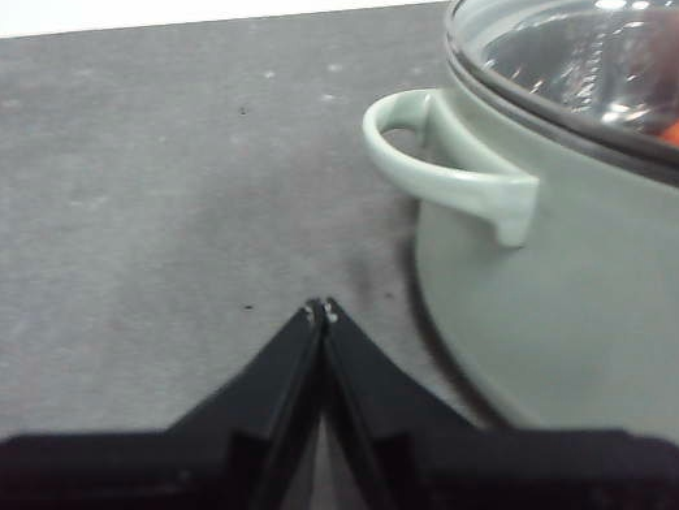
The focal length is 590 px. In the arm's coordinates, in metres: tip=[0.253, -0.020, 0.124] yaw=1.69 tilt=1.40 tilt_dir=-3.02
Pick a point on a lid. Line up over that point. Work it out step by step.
Lid: pixel (604, 30)
Spot straight below the gripper: below the picture
Error right in the picture ≈ 0.142 m
Error up in the picture ≈ 0.196 m
Picture right, in the arm's axes = (cos(yaw), sin(yaw)) = (cos(1.69), sin(1.69)) = (-0.119, 0.993)
Picture up, in the arm's axes = (-sin(yaw), cos(yaw)) = (-0.993, -0.119)
Move = error right × picture right + error up × picture up = 0.142 × (-0.119, 0.993) + 0.196 × (-0.993, -0.119) = (-0.212, 0.118) m
New position = tip + move = (0.253, -0.020) + (-0.212, 0.118) = (0.041, 0.098) m
Distance to move = √((-0.212)² + 0.118²) = 0.243 m
Lined up before moving (within 0.02 m)? 0.243 ≥ 0.02, so no
